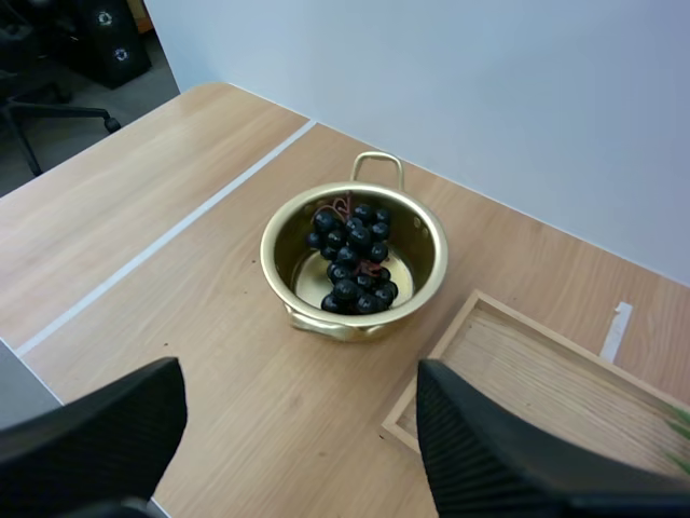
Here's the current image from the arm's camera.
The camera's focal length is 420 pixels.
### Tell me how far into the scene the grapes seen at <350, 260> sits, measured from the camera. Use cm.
39 centimetres

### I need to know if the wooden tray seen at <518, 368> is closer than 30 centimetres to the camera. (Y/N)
N

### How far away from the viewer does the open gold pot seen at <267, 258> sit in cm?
37 centimetres

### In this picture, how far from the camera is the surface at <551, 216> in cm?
47 centimetres

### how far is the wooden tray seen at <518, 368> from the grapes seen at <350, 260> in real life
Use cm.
18 centimetres

